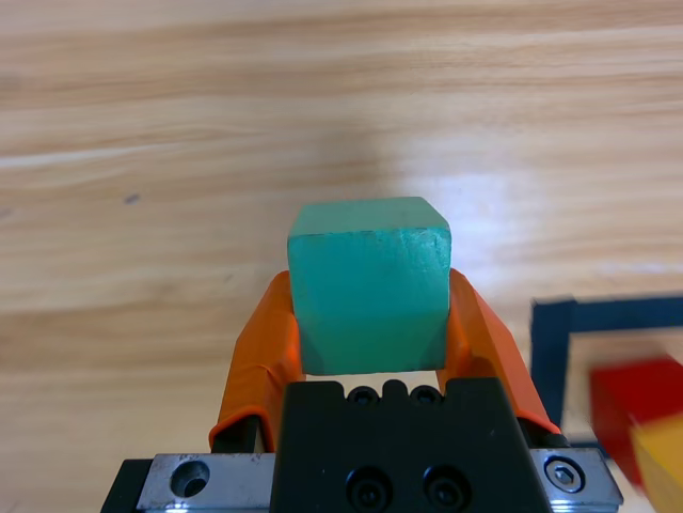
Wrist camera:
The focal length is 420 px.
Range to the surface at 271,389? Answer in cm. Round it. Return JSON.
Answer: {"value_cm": 10}
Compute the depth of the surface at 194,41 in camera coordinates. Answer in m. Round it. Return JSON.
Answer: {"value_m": 0.17}
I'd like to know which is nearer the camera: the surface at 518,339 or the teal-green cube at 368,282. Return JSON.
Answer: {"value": "teal-green cube at 368,282"}
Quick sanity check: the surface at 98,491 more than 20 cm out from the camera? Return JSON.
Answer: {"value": true}
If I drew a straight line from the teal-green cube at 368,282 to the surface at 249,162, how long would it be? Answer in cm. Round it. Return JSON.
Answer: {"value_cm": 10}
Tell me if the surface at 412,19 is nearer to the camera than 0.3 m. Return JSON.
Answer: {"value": true}
